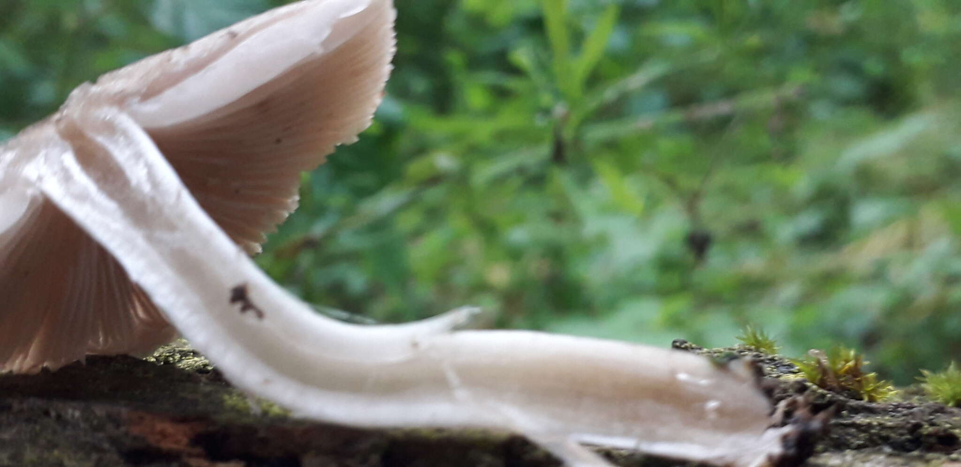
Seen from the camera, the green moss clump near [844, 374] lies at a depth of 9.5 cm.
Between the spot at [205, 294] and the spot at [90, 304], the nearer to the camera turns out to be the spot at [205, 294].
Taking depth into account, the green moss clump near [844, 374] and the spot at [167, 218] are 7.9 cm apart.
The spot at [90, 304] lies at a distance from the spot at [560, 350] of about 6.7 cm.
The camera depth at the spot at [560, 350] is 7.8 cm.
